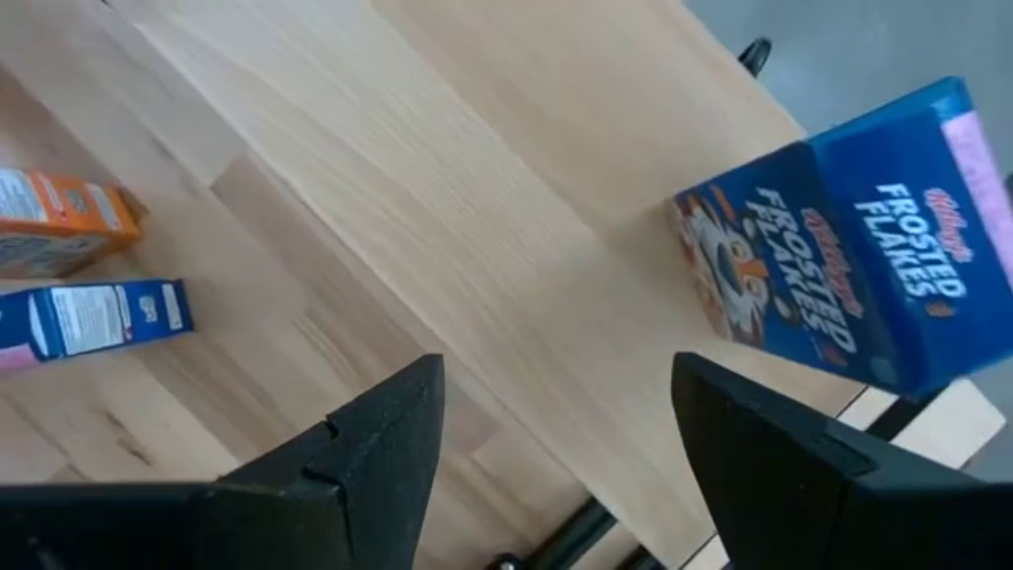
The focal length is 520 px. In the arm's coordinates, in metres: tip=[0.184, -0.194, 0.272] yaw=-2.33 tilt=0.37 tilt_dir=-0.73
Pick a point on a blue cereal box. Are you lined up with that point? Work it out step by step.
Blue cereal box: at (846, 238)
Where the gripper would land: (542, 325)
Offset right in the image: about 0.072 m
Offset up in the image: about 0.030 m
Image right, in the arm's axes = (cos(yaw), sin(yaw)) = (cos(-2.33), sin(-2.33)) = (-0.688, -0.725)
Image up, in the arm's axes = (-sin(yaw), cos(yaw)) = (0.725, -0.688)
Move = offset right * image right + offset up * image up = 0.072 * (-0.688, -0.725) + 0.030 * (0.725, -0.688) = (-0.028, -0.073) m
New position = tip + move = (0.184, -0.194) + (-0.028, -0.073) = (0.156, -0.267) m
Length of the move = sqrt((-0.028)^2 + (-0.073)^2) = 0.078 m
Lined up (within 0.02 m)? 0.078 >= 0.02, so no
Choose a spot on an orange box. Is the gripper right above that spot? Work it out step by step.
Orange box: at (68, 222)
Where the gripper would land: (542, 325)
Offset right in the image: about -0.300 m
Offset up in the image: about 0.060 m
Image right, in the arm's axes = (cos(yaw), sin(yaw)) = (cos(-2.33), sin(-2.33)) = (-0.688, -0.725)
Image up, in the arm's axes = (-sin(yaw), cos(yaw)) = (0.725, -0.688)
Move = offset right * image right + offset up * image up = -0.300 * (-0.688, -0.725) + 0.060 * (0.725, -0.688) = (0.250, 0.176) m
New position = tip + move = (0.184, -0.194) + (0.250, 0.176) = (0.434, -0.018) m
Length of the move = sqrt(0.250^2 + 0.176^2) = 0.306 m
Lined up (within 0.02 m)? 0.306 >= 0.02, so no
